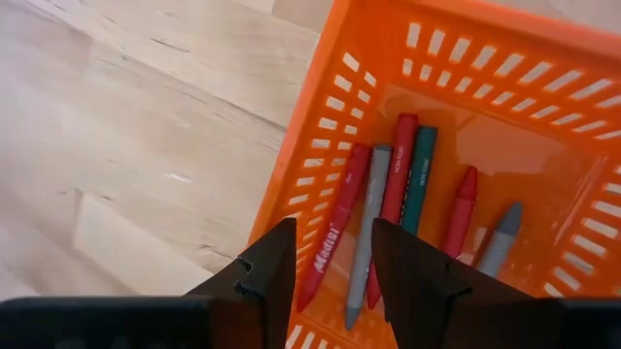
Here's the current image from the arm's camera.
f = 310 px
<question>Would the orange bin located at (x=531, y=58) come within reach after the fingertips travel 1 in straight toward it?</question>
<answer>No</answer>
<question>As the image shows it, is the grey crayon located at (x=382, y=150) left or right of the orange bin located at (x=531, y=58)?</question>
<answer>left</answer>
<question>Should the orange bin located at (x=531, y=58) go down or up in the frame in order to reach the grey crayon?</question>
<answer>down</answer>
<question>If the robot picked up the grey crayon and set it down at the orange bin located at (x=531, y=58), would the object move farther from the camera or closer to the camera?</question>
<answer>closer</answer>
